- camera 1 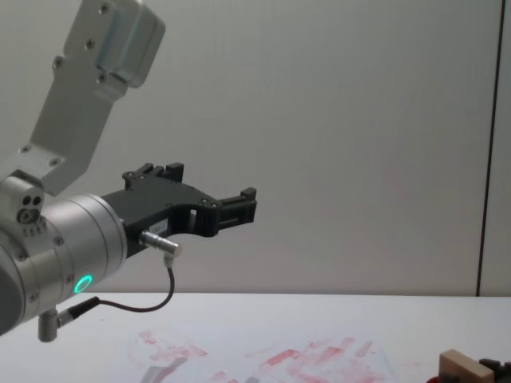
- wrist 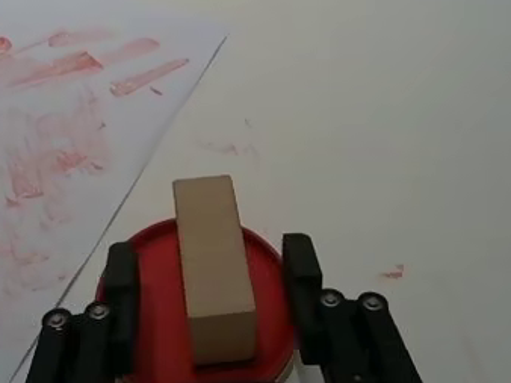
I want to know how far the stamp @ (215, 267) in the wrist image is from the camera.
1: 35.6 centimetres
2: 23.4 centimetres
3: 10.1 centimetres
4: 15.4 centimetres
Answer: 4
